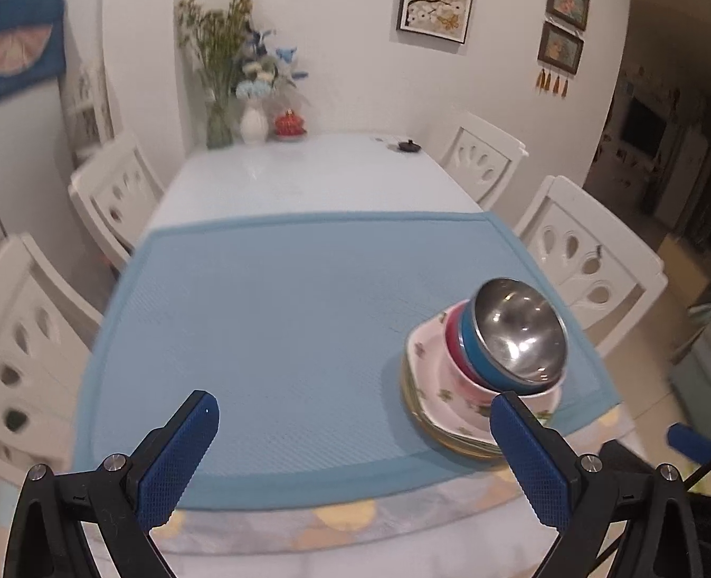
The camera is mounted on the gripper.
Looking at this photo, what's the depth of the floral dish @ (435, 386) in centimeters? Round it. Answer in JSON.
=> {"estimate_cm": 30}
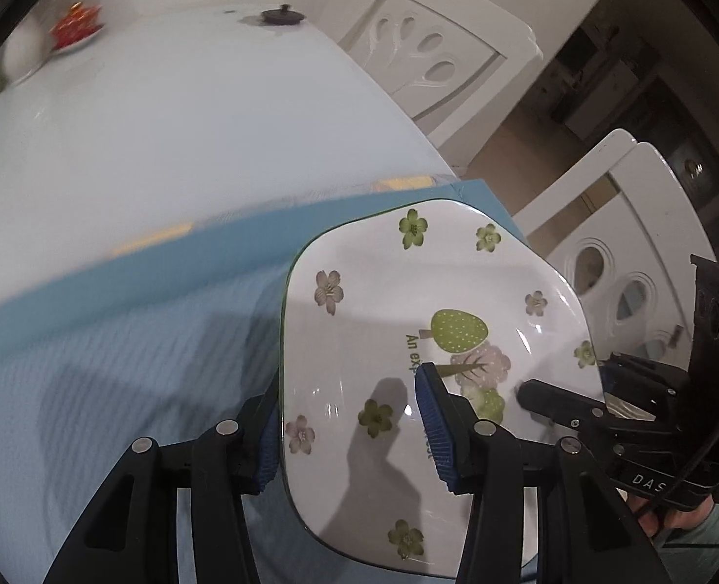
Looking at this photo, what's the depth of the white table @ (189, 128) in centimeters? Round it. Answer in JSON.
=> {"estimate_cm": 19}
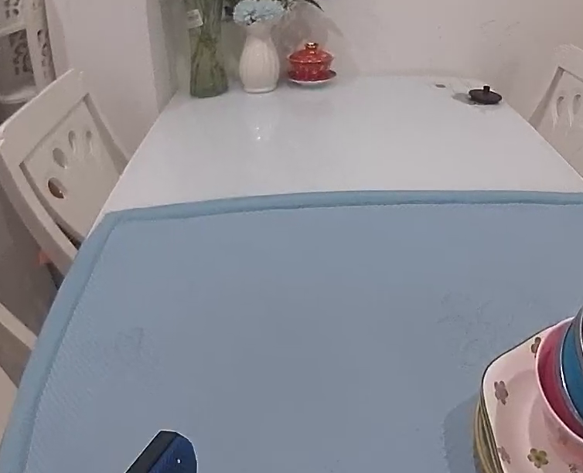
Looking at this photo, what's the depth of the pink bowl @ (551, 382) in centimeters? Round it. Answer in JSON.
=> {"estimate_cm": 24}
